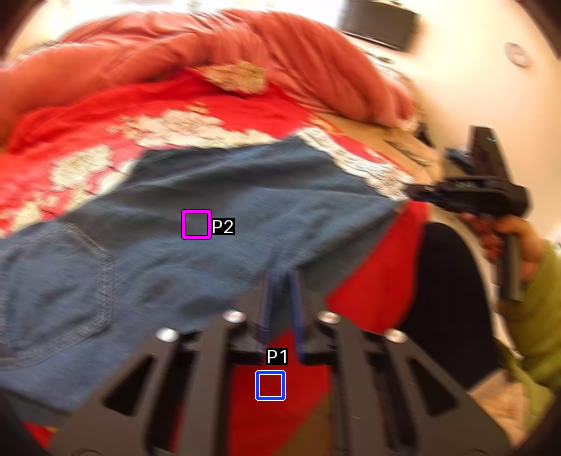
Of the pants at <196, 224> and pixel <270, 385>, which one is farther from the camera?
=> The pants at <196, 224>.
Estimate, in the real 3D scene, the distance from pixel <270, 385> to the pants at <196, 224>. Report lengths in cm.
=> 12.5 centimeters.
